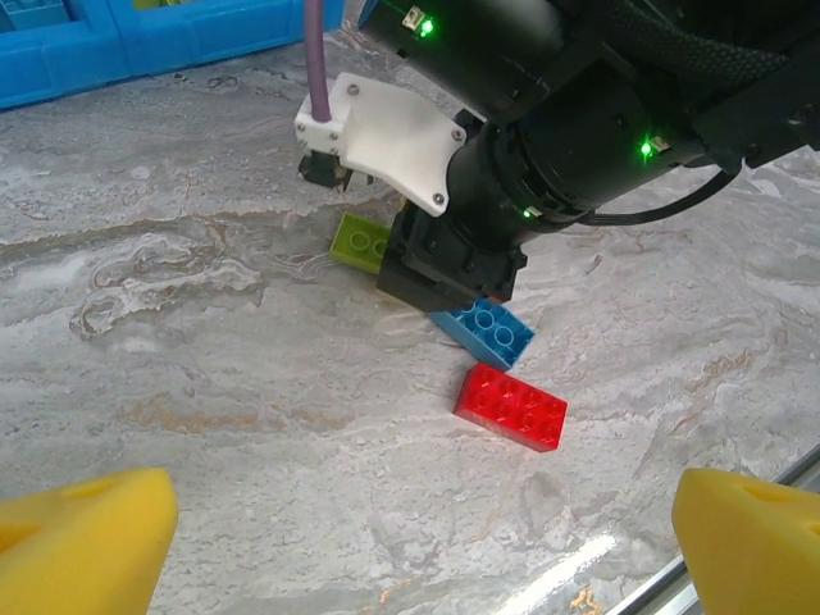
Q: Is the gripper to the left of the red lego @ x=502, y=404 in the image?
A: yes
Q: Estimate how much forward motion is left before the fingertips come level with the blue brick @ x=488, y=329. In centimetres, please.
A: 21.4
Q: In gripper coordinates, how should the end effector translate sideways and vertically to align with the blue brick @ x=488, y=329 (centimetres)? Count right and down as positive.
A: (+4.2, +7.8)
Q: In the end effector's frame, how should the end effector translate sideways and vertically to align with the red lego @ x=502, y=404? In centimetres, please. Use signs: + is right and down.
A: (+4.9, +11.1)
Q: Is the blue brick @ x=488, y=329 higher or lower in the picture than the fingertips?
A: higher
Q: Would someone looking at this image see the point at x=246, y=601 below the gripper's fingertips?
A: yes
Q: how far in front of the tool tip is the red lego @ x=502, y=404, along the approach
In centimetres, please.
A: 18.0
